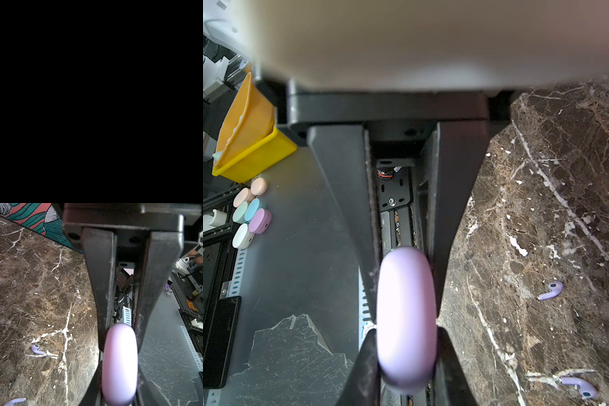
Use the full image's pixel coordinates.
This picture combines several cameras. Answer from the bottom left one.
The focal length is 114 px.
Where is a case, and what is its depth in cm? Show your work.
Pixel: (119, 364)
Endpoints: (102, 363), (137, 365)
Apparent size = √((137 − 102)² + (365 − 363)²) = 35 px
Real size ≈ 2.1 cm
Depth = focal length × real size ÷ apparent size = 114 × 2.1 ÷ 35 = 6.8 cm
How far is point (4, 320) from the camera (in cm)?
28.7
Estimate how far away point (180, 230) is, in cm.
6.3
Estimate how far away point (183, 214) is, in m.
0.068
